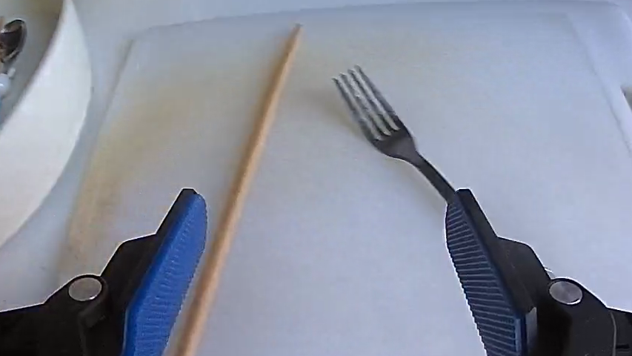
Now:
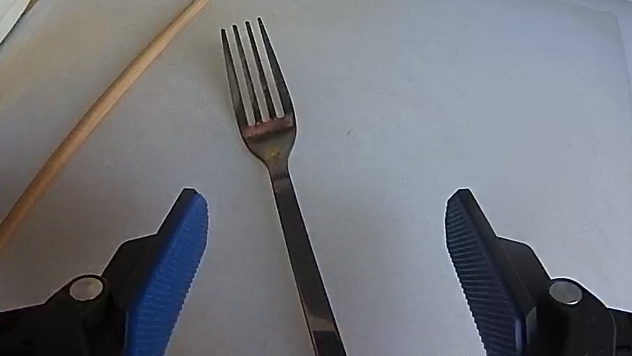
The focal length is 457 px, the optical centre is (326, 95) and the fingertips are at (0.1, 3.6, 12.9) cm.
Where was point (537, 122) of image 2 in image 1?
[546, 101]
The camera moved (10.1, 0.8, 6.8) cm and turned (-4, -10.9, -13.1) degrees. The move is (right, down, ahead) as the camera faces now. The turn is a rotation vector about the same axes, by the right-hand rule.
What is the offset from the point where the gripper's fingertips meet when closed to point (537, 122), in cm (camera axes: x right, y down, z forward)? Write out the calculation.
In image 1: (546, 101)
Lens distortion: too large to triangulate
Depth by eye ~ 16.6 cm
Right of the camera ~ 8.3 cm
Down from the camera ~ 1.1 cm
From the fingertips = (right, down, depth) - fingertips = (8.3, 1.1, 16.6) - (0.1, 3.6, 12.9) = (8.2, -2.5, 3.7) cm
Between the fingers? no
